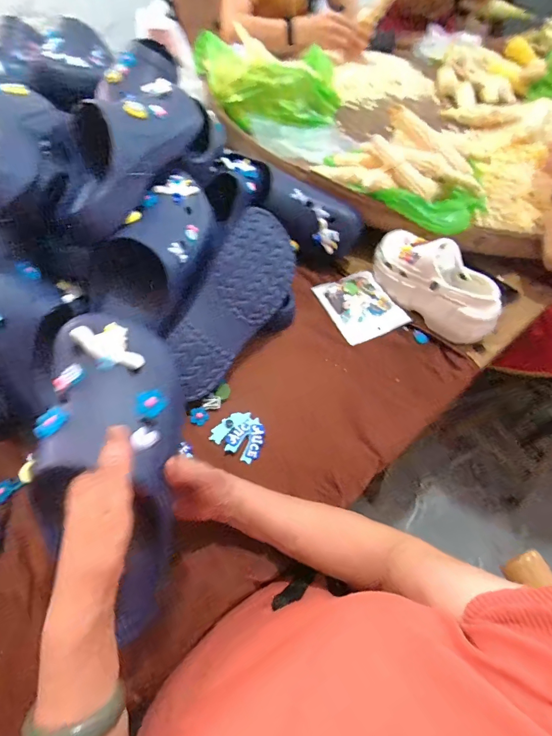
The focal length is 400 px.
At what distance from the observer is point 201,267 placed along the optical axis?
554mm

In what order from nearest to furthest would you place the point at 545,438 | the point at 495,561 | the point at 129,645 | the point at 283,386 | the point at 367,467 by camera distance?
the point at 129,645, the point at 367,467, the point at 283,386, the point at 495,561, the point at 545,438

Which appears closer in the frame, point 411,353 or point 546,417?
point 411,353

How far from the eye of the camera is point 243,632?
385 millimetres

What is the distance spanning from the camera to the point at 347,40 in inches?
45.88

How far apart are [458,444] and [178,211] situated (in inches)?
38.80

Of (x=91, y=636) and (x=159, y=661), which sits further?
(x=159, y=661)

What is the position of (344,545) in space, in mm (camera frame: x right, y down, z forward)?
(70, 182, 403)

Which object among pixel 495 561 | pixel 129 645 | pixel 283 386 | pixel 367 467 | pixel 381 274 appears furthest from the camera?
pixel 495 561

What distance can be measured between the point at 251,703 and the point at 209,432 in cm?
31.4

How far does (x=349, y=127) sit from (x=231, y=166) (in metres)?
0.606

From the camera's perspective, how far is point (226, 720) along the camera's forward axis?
27.1 centimetres

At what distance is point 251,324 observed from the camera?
58.7cm

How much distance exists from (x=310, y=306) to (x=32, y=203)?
42.8 centimetres

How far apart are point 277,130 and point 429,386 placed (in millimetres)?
757

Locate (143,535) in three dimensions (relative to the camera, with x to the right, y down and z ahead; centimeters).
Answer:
(-14.3, 18.1, 43.0)

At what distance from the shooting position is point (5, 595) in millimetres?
412

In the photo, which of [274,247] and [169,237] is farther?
[274,247]

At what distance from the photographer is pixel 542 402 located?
1.093 meters

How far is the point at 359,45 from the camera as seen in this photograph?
4.085ft

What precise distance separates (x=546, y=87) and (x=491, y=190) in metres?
0.876

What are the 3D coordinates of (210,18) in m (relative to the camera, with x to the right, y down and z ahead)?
(-0.249, -1.342, 1.538)

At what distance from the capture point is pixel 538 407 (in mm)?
1117
